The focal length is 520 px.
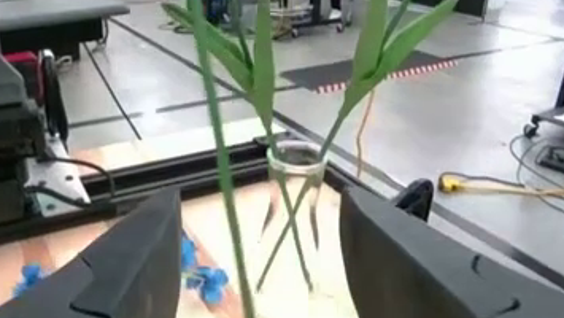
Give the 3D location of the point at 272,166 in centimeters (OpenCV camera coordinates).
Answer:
(-0.8, 0.5, 39.5)

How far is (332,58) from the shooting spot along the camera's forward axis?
4536 mm

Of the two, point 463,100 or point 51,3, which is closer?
point 51,3

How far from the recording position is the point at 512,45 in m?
5.135

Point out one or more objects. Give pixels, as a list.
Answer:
- clear vase (297,174)

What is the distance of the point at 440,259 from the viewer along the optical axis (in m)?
0.079

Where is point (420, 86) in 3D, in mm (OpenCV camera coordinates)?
(1007, -542, 3933)

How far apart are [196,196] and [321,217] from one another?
14.8cm

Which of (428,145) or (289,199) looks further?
(428,145)

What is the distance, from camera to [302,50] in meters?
4.720

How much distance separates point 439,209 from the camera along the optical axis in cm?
240.2

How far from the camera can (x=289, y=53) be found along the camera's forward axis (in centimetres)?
458.7

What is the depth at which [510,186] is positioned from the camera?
2.623 m

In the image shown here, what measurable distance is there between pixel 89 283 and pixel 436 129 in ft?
10.817

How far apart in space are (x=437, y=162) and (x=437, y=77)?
158.5 cm

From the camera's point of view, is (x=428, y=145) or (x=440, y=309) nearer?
(x=440, y=309)

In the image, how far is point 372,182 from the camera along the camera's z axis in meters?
2.604

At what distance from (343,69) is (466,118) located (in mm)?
1172
